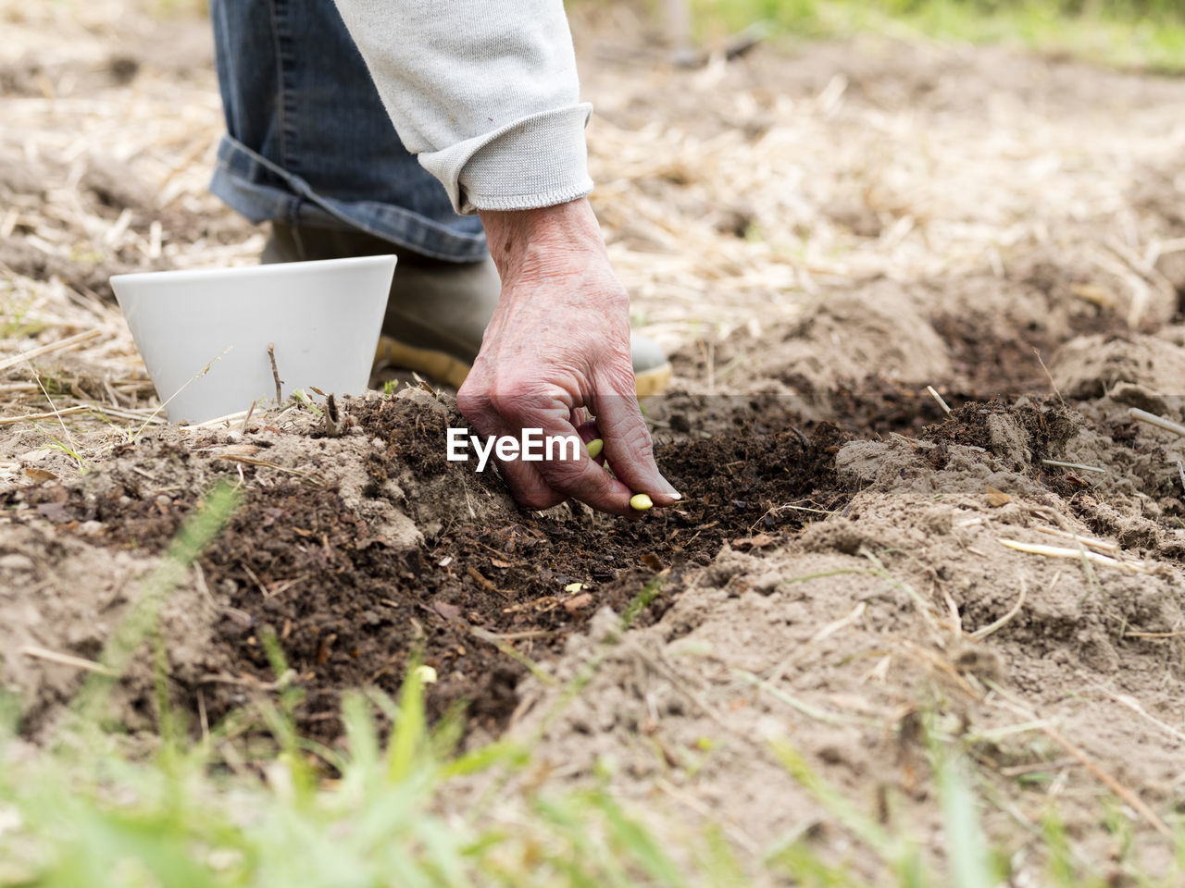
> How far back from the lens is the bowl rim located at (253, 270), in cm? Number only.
83.0
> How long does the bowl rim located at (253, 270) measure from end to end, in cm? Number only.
15.6
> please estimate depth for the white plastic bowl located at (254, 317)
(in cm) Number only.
84.8
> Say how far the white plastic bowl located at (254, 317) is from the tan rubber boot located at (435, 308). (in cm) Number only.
22.2
